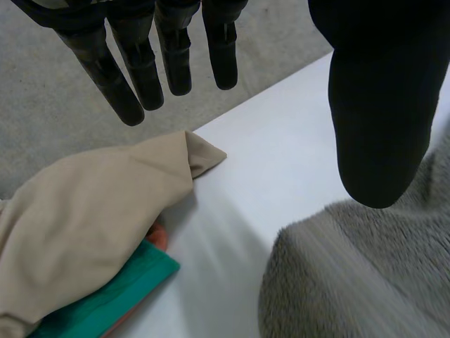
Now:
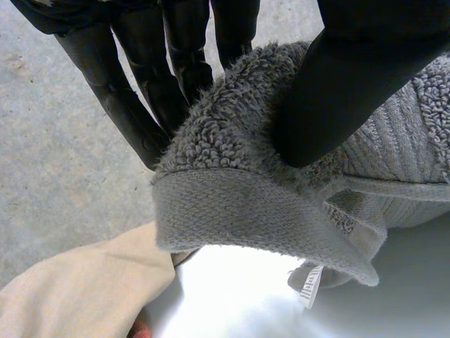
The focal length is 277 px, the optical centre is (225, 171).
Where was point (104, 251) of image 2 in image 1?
[127, 154]
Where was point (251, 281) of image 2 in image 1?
[265, 200]
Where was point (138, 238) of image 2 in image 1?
[160, 146]
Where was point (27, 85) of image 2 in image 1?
out of view
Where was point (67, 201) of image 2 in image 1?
[85, 105]
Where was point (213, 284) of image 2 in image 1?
[228, 199]
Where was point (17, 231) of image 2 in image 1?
[37, 129]
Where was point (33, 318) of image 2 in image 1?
[65, 204]
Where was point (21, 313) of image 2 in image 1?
[54, 197]
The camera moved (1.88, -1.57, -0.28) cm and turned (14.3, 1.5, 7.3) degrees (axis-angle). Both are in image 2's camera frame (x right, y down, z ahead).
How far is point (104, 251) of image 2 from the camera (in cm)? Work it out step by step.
Match in image 1: (127, 154)
Lens distortion: small
Without the rotation = (127, 154) rotated by (-14.3, -1.5, -7.3) degrees = (120, 237)
Disparity in x = 120 - 104 = 16 px
Pixels from centre = 120 - 225 = -105 px
Depth = (focal length * move right - pixels from centre * move ahead) / disparity = (277 * 1.88 - (-105) * (-0.28)) / 16 = (520.76 - 29.4) / 16 = 491.36 / 16 = 30.7 cm
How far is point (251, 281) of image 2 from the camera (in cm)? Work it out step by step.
Match in image 1: (265, 200)
Lens distortion: small
Without the rotation = (265, 200) rotated by (-14.3, -1.5, -7.3) degrees = (268, 268)
Disparity in x = 268 - 251 = 17 px
Pixels from centre = 268 - 225 = 43 px
Depth = (focal length * move right - pixels from centre * move ahead) / disparity = (277 * 1.88 - 43 * (-0.28)) / 17 = (520.76 - (-12.04)) / 17 = 532.8 / 17 = 31.3 cm
